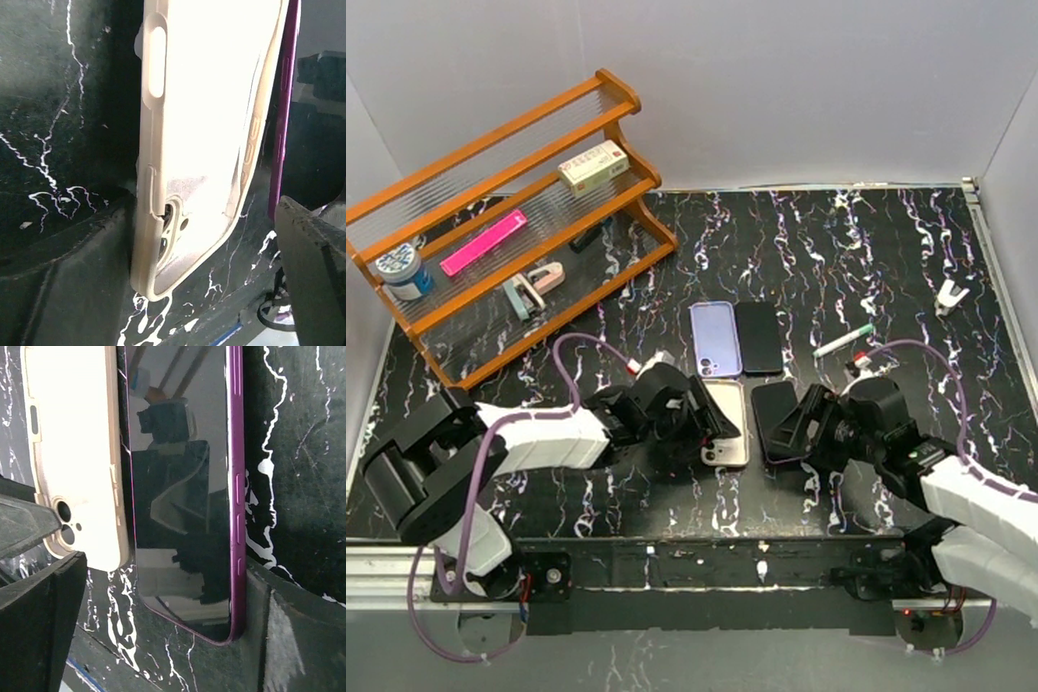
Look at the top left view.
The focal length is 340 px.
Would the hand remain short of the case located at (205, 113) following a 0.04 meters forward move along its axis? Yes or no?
no
